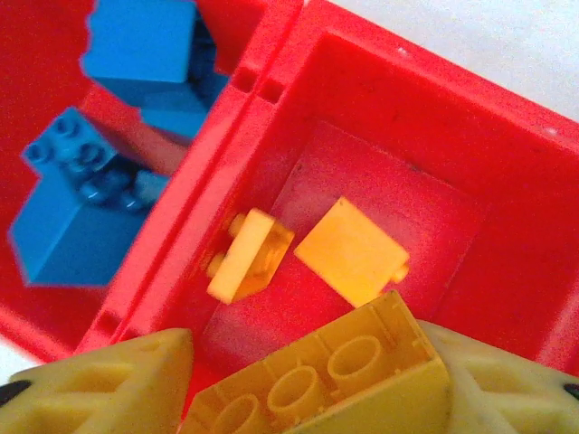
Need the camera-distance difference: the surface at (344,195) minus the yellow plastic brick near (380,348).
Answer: ~10.8 centimetres.
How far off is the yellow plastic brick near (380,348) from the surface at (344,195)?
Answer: ~11.5 centimetres.
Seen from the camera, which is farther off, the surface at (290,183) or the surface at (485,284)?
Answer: The surface at (290,183).
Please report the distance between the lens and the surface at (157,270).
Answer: ~11.2 centimetres.
